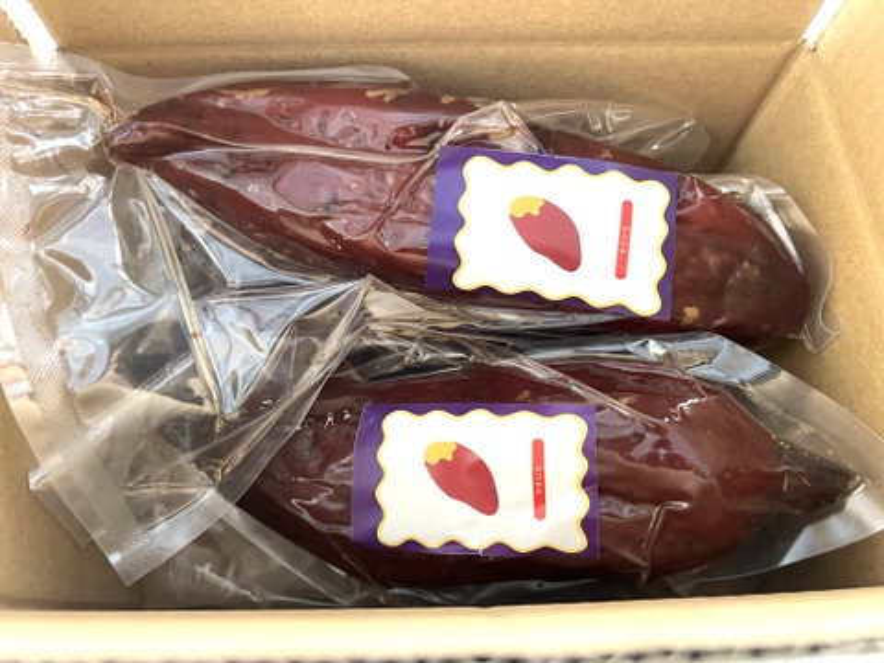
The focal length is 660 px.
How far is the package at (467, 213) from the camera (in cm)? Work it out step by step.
Opposite edges: (120, 125), (827, 282)
True size: about 23.0 cm
Apparent size = sqrt((827 - 120)^2 + (282 - 125)^2) = 724 px
Distance from the camera = focal length * true size / apparent size = 660 * 23.0 / 724 = 21.0 cm
